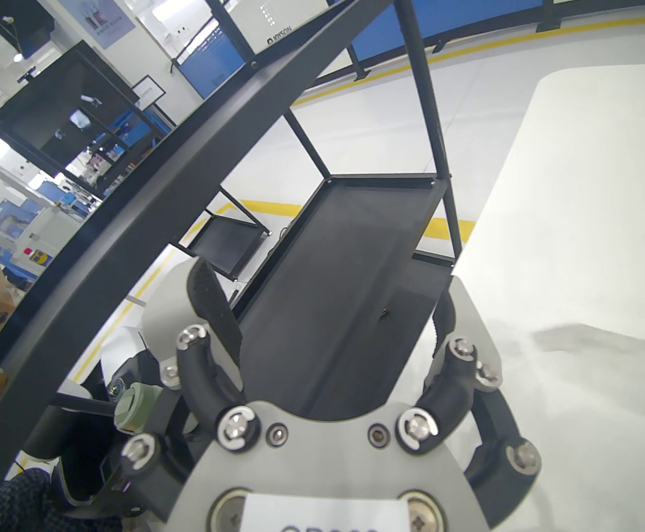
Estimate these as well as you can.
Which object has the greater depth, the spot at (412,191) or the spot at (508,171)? spot at (412,191)
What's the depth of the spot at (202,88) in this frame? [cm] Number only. 302.2
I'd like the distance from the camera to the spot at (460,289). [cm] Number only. 11.0
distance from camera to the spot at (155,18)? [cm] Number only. 260.2
